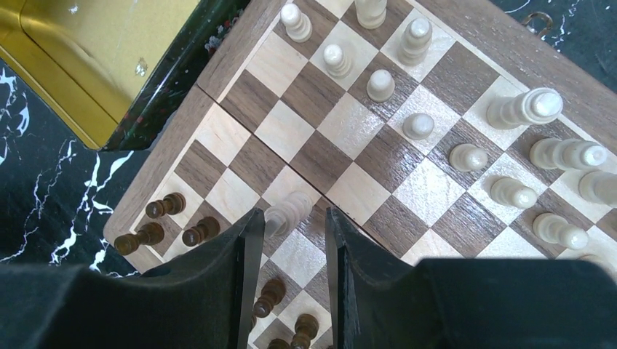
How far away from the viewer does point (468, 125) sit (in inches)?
7.04

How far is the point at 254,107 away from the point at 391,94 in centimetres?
8.6

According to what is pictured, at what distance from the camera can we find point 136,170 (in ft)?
0.853

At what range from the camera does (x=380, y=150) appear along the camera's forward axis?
0.191 m

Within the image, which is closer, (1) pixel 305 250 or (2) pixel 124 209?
(1) pixel 305 250

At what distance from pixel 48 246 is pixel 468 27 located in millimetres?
383

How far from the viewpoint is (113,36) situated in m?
0.246

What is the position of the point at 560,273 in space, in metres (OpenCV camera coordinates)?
(0.026, 0.010, 0.033)

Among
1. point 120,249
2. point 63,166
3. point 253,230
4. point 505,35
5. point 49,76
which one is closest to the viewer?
point 253,230

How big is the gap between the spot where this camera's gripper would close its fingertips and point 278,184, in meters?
0.061

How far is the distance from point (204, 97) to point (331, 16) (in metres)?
0.097

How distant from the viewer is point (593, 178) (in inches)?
6.40

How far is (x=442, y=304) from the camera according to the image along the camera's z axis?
1.28 inches

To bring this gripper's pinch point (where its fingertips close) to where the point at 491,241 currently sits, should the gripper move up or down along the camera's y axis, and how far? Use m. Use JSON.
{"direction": "down", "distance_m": 0.020}

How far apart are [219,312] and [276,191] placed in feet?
0.438

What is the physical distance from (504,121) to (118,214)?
265 mm

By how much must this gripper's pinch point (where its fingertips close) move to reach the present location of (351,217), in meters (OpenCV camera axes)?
(0.035, 0.007, 0.049)

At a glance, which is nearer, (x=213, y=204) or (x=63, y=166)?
(x=213, y=204)

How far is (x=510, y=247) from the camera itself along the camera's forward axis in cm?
18.1

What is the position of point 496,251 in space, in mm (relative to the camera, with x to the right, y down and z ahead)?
(109, 43, 183)

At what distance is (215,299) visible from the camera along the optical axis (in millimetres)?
73

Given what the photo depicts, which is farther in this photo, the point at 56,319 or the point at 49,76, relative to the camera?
the point at 49,76

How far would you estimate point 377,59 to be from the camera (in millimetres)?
185

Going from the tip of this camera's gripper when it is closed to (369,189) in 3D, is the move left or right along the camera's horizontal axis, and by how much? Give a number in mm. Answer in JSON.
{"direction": "right", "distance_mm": 45}

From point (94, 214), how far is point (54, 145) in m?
0.072

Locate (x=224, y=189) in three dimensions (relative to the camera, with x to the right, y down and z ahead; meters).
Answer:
(-0.058, 0.008, 0.216)

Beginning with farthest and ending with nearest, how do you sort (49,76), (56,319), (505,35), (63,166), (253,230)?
(63,166)
(49,76)
(505,35)
(253,230)
(56,319)
